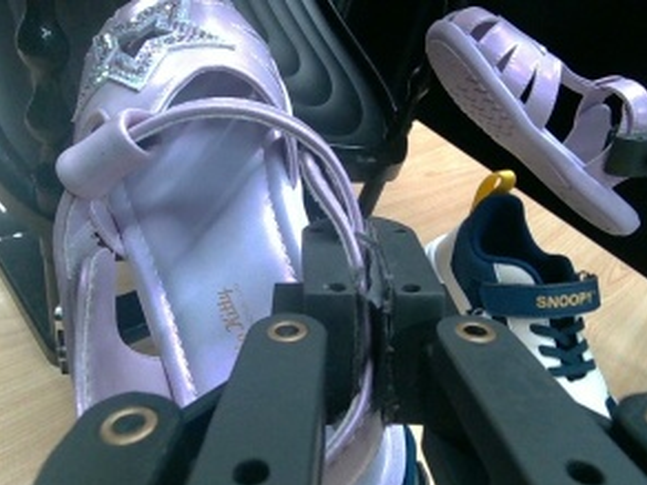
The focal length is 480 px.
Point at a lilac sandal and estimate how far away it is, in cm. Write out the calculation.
Location: (187, 164)
Edges: (58, 215), (348, 183)
Apparent span = √((348 - 58)² + (215 - 183)²) = 292 px
True span ≈ 7.4 cm
Distance = focal length · true span / apparent span = 480 · 7.4 / 292 = 12.2 cm
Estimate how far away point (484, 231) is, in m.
0.341
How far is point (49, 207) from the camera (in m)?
0.198
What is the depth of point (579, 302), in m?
0.296
